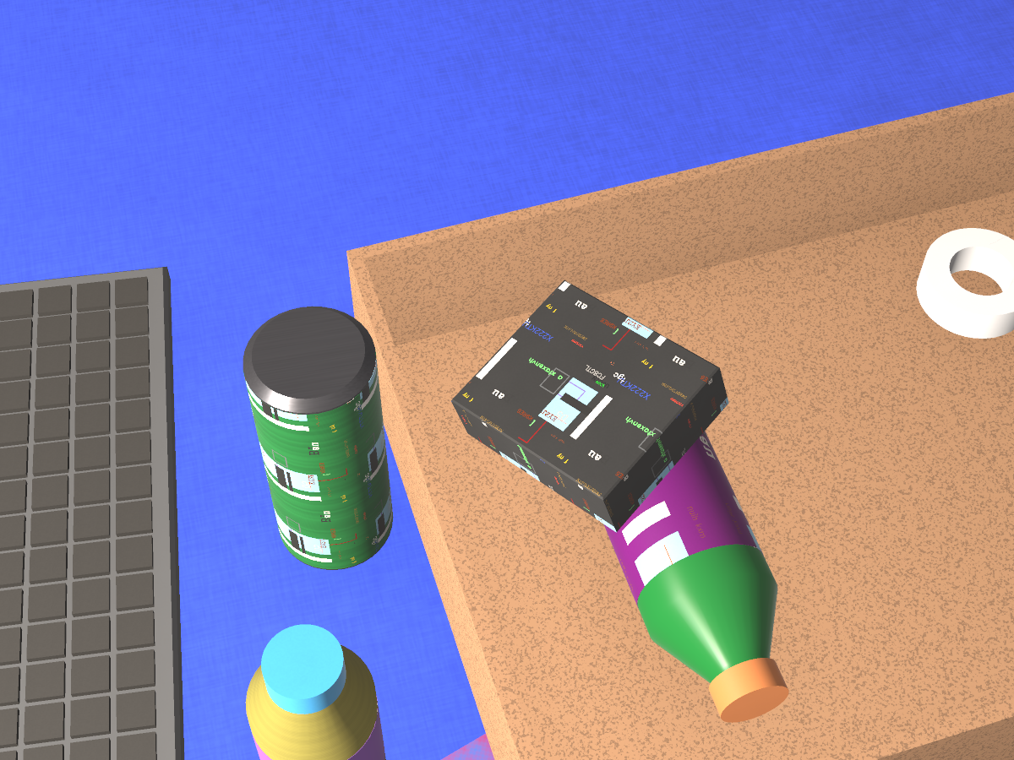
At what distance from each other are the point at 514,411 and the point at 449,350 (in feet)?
0.392

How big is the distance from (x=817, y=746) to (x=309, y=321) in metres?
0.278

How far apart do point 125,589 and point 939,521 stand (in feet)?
1.216

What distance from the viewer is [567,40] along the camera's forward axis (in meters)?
0.931

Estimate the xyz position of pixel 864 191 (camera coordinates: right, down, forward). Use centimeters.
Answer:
(18.3, -9.7, 81.3)

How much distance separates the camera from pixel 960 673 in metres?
0.691

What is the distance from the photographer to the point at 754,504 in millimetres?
740

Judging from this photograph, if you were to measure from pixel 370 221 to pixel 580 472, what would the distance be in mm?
251

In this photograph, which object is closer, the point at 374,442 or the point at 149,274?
the point at 374,442

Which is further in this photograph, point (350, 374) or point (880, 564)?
point (880, 564)

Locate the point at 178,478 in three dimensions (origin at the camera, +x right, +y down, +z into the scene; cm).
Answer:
(-15.6, 4.7, 75.3)

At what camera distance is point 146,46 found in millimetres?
926

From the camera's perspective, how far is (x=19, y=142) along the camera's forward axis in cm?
88.1

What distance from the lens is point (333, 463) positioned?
64.9 cm

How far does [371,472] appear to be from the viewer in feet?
2.210

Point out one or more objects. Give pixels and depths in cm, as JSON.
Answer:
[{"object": "bottle", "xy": [313, 700], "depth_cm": 57.4}]

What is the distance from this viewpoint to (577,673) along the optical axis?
0.690m

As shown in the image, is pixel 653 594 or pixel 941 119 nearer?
pixel 653 594
